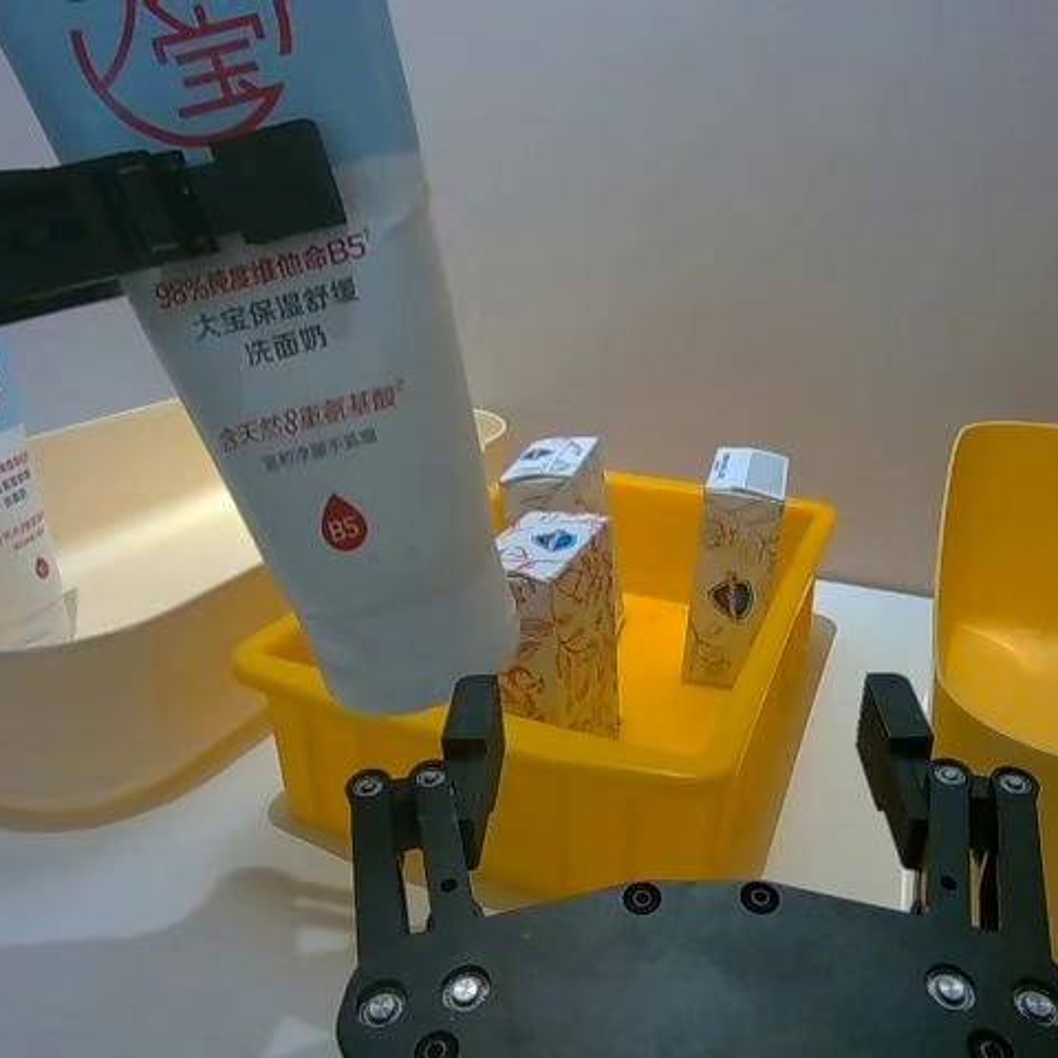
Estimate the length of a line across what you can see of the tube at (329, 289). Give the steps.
Real size ≈ 5.7 cm
Edges: (169, 371), (432, 238)
Size in the image = √((432 − 169)² + (371 − 238)²) = 295 px
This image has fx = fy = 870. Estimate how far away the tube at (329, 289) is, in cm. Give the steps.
Distance = focal length × real size ÷ size in the image = 870 × 5.7 ÷ 295 = 16.8 cm
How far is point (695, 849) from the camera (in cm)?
26.1
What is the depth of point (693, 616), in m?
0.40
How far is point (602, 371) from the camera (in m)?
0.54
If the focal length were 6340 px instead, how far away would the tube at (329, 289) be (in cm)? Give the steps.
Distance = focal length × real size ÷ size in the image = 6340 × 5.7 ÷ 295 = 122.5 cm
